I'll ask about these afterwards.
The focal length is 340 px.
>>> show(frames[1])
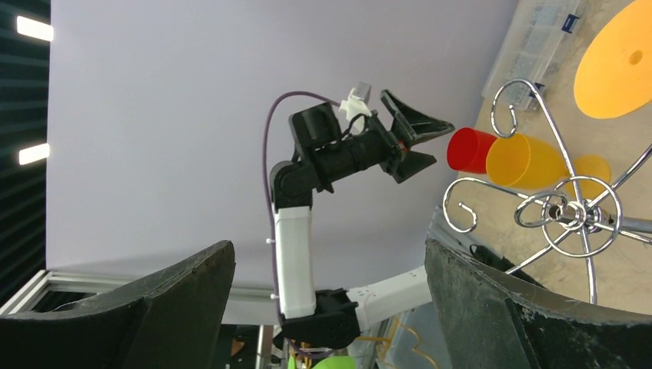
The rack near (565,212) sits 6.7 inches from the gripper's fingertips.
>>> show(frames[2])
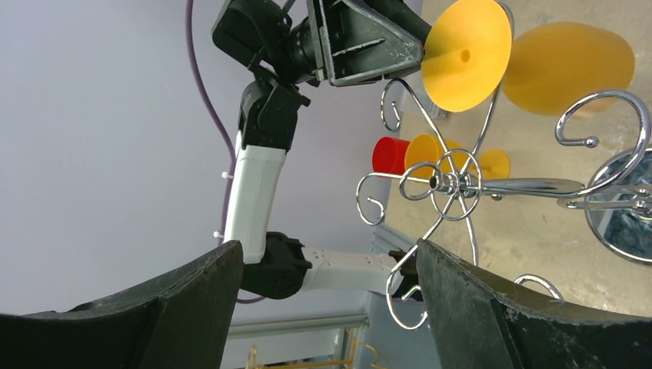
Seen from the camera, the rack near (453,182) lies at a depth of 9.9 inches.
